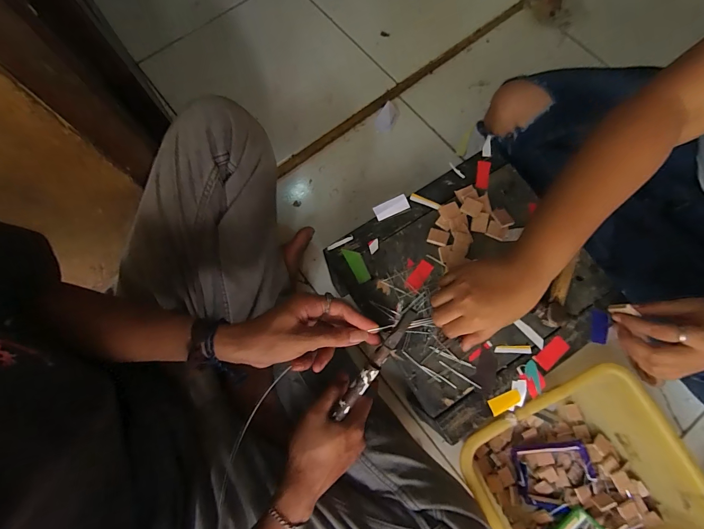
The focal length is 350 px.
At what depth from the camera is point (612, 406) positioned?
1.634 ft

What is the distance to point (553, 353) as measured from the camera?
40.5 centimetres

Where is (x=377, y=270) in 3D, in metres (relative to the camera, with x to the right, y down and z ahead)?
(0.032, 0.008, 0.438)

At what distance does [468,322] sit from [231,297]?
12.35 inches

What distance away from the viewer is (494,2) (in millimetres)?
757

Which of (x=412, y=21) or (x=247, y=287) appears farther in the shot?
(x=412, y=21)

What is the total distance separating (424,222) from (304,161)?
1.163ft

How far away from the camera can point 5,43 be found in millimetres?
290

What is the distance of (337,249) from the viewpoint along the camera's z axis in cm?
44.5

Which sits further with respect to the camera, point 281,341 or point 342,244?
point 342,244

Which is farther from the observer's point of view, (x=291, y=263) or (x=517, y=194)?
(x=291, y=263)

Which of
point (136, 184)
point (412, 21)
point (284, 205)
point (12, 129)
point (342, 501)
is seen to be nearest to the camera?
point (12, 129)

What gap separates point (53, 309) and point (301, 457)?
291 mm

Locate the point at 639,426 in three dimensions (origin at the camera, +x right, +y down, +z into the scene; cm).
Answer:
(39.5, 22.3, 47.8)

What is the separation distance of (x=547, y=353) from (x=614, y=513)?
31.0 cm

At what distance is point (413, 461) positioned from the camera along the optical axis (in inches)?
17.63

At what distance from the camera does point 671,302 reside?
0.37 metres

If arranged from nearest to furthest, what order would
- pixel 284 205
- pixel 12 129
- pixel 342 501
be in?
1. pixel 12 129
2. pixel 342 501
3. pixel 284 205

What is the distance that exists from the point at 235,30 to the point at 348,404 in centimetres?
82.0

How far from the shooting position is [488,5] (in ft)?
2.49

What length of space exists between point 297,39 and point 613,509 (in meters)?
1.03

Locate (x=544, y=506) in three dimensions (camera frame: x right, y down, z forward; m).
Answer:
(0.288, 0.362, 0.521)

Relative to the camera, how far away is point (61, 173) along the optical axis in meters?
0.40
